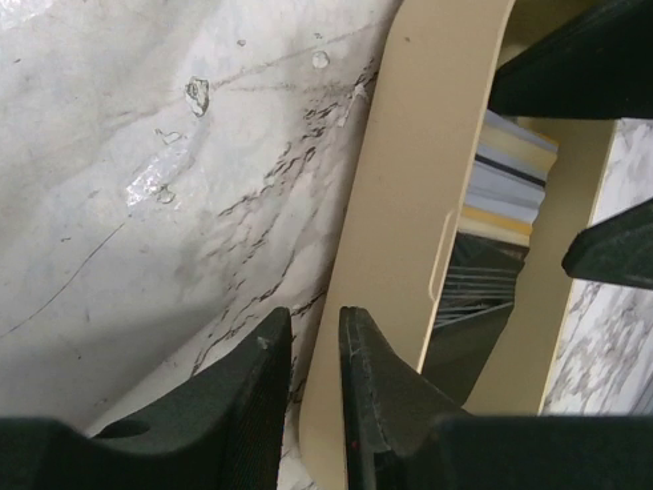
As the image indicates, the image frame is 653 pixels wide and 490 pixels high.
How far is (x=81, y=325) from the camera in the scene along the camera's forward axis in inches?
5.14

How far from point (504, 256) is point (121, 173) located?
5.88 inches

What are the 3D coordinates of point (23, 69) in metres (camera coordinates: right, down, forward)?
(-0.058, -0.033, 0.111)

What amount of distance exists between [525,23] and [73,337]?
0.578 feet

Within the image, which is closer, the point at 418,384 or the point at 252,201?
the point at 418,384

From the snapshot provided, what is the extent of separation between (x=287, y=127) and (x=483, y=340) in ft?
0.398

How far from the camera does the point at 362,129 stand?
18.2 cm

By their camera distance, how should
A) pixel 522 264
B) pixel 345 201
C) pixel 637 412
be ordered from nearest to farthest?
pixel 345 201 → pixel 522 264 → pixel 637 412

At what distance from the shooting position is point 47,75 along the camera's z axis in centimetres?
11.4

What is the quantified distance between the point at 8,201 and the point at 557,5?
0.177 metres

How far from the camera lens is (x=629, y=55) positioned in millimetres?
172

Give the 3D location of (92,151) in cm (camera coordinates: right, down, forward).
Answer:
(-5.0, -2.0, 12.4)

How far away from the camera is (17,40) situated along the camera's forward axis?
0.109m

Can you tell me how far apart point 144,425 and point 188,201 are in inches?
3.01

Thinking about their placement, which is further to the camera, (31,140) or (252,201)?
(252,201)

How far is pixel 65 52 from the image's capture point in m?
0.116

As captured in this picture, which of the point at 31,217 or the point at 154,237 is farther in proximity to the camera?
the point at 154,237

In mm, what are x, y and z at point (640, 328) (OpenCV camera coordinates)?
(271, 72, 487)

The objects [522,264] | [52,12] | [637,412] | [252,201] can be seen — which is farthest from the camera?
[637,412]

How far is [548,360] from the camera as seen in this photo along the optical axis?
230 mm

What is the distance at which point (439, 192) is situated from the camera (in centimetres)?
15.3

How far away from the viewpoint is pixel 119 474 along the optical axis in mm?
42

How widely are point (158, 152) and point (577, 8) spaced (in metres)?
0.148
